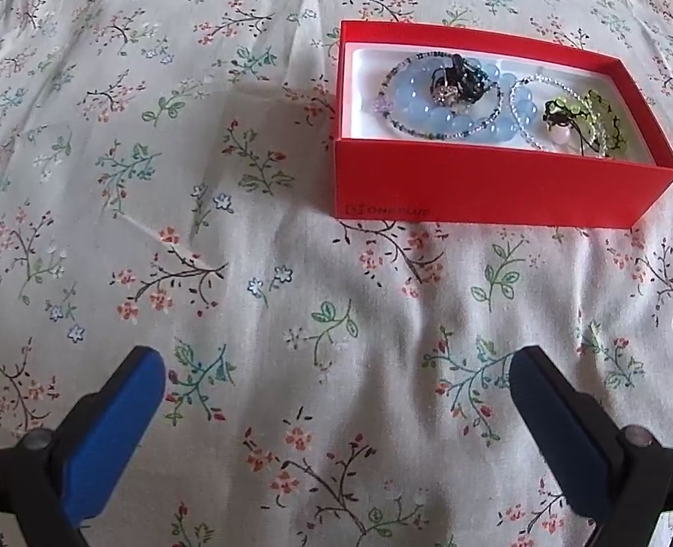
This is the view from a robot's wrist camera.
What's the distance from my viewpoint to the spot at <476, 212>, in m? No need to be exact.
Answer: about 0.19 m
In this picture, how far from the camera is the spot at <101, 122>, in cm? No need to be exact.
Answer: about 22 cm
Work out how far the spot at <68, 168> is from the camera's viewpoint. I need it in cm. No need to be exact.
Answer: about 22 cm
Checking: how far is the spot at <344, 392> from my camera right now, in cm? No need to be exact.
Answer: about 17 cm
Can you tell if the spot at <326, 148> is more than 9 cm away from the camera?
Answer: yes
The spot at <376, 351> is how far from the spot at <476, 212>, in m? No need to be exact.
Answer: about 0.08 m
